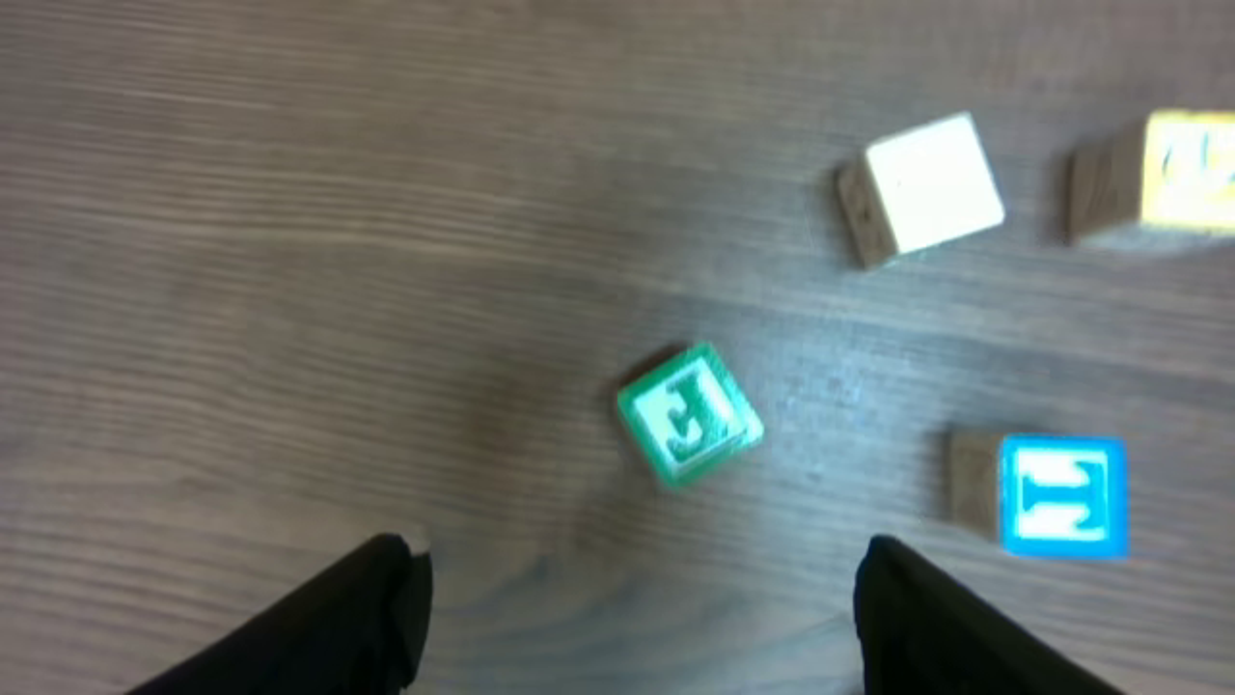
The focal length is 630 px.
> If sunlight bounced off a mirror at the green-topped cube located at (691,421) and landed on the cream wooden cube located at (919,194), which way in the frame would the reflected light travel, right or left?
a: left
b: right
b
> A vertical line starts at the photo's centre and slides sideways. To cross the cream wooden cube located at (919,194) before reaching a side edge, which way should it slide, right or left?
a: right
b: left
a
